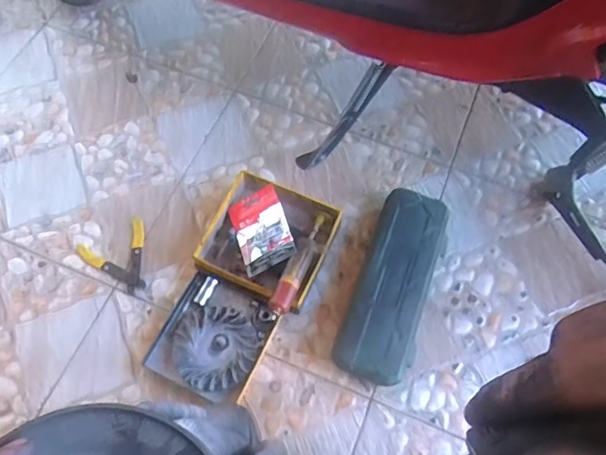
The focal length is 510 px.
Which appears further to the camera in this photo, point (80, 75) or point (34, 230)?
point (80, 75)

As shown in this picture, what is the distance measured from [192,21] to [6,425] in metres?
0.76

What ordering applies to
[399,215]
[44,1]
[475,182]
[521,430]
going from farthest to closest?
1. [44,1]
2. [475,182]
3. [399,215]
4. [521,430]

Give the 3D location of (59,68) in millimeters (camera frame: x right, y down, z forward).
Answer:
(-447, -293, 935)

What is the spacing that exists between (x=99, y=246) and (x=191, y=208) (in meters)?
0.15

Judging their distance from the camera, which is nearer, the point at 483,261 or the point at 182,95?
the point at 483,261

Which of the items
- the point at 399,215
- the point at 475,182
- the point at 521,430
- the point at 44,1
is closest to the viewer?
the point at 521,430

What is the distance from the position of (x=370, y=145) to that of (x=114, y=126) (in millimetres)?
445

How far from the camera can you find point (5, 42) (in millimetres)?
963

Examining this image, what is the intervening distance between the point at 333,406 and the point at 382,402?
2.68 inches

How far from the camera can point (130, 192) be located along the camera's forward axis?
2.728 feet

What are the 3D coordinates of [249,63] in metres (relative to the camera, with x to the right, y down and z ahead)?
(-0.100, -0.307, 0.952)

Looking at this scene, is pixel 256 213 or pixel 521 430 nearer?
pixel 521 430

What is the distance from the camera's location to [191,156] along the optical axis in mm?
862

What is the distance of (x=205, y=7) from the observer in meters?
1.01

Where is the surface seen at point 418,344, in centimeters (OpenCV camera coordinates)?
(16.7, 16.9, 73.5)

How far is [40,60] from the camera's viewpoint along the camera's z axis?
3.091ft

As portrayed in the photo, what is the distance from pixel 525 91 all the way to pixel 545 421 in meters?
0.53

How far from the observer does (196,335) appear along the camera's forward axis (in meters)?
0.71

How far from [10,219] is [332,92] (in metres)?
0.58

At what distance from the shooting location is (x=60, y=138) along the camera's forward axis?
2.854ft

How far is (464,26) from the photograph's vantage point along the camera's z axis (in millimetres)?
553

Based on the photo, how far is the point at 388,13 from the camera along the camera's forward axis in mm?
589
